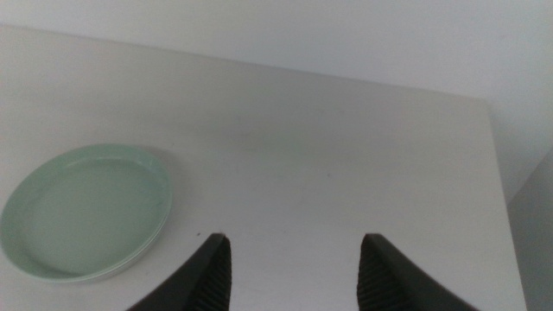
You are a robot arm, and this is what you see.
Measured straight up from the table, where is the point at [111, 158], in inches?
0.7
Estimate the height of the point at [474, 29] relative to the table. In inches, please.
5.2
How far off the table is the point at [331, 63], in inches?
1.5
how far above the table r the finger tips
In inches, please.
11.9
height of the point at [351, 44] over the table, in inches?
3.1
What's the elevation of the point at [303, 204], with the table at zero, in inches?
0.0
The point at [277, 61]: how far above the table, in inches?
1.0
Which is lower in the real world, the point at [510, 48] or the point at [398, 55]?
point at [398, 55]
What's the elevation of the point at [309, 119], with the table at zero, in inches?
0.0
